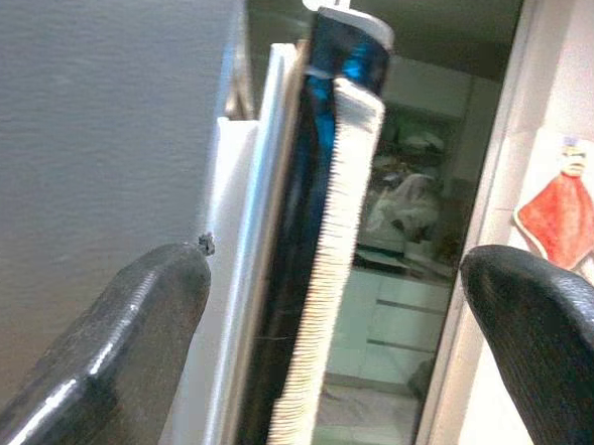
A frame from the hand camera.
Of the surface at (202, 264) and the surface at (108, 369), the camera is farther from the surface at (202, 264).
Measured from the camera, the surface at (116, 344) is 6.2 centimeters away.
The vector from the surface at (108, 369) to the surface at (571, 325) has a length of 7.1 centimeters.
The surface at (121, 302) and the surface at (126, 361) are 1.0 centimeters apart.
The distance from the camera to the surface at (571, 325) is 6.5 centimeters.
